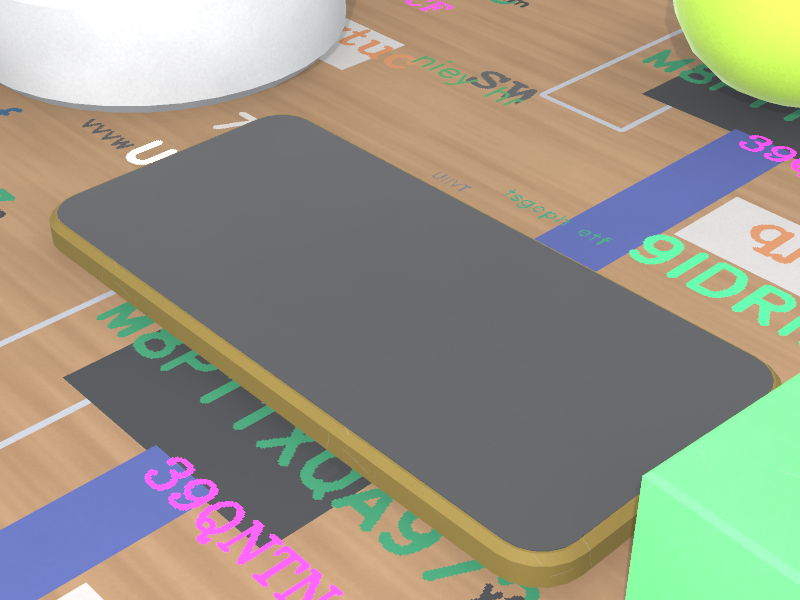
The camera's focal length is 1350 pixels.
- In this image, which is closer: the surface at 674,28 or the phone at pixel 415,337?
- the phone at pixel 415,337
- Please tell me the depth of the surface at 775,430 as seen from the camera.
- 19.6 cm
- Of the two, the surface at 601,25 and the surface at 265,271, which is closest to the camera?
- the surface at 265,271
- Please estimate how far the surface at 601,25 lies from the phone at pixel 415,337.
- 17.9 cm
- The surface at 33,486 — depth?
- 24.7 cm
- distance camera the surface at 226,260
- 29.2 cm
- Let me know the depth of the surface at 260,293.
- 28.2 cm
- How much is the distance from the surface at 226,260 to the surface at 33,486?
- 6.9 cm
